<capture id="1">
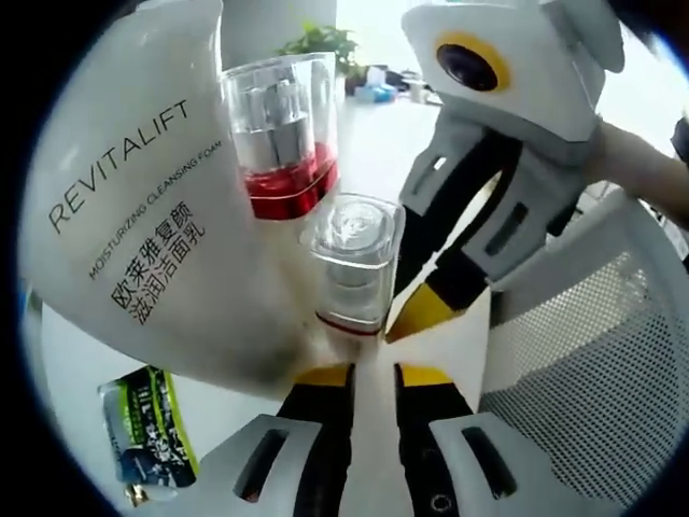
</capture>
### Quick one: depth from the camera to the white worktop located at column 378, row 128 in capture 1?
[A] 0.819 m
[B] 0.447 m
B

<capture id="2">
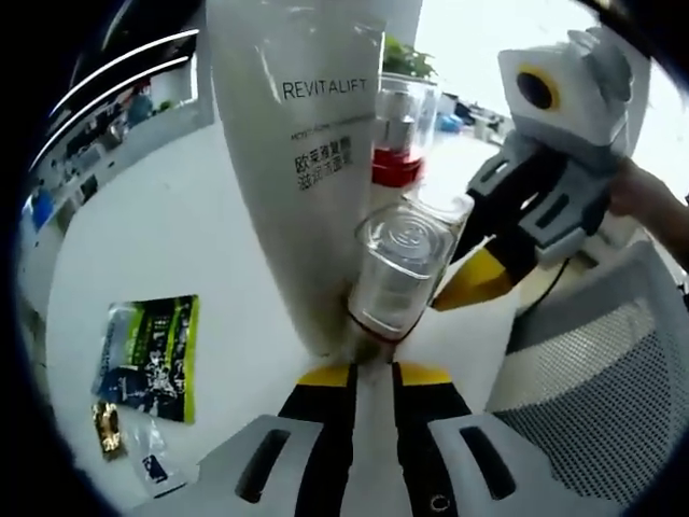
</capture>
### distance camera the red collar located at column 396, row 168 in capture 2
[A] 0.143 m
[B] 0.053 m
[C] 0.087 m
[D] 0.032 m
C

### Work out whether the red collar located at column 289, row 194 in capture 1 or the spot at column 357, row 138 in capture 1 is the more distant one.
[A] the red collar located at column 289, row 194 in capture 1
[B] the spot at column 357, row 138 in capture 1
B

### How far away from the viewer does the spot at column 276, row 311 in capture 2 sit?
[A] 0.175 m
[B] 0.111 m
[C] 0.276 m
A

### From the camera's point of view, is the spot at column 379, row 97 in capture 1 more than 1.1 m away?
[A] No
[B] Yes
A

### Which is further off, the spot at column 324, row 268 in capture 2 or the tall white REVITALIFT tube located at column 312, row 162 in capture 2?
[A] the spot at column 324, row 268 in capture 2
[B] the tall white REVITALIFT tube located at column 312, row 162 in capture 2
A

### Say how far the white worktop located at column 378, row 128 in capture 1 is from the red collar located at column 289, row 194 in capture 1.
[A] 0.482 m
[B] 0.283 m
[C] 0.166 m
A

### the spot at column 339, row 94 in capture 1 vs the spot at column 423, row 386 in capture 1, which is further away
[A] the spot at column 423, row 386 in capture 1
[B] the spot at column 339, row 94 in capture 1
B

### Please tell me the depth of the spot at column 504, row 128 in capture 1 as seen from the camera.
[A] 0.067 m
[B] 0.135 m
A

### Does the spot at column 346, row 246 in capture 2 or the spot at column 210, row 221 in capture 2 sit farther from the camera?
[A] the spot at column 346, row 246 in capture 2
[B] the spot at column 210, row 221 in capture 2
B

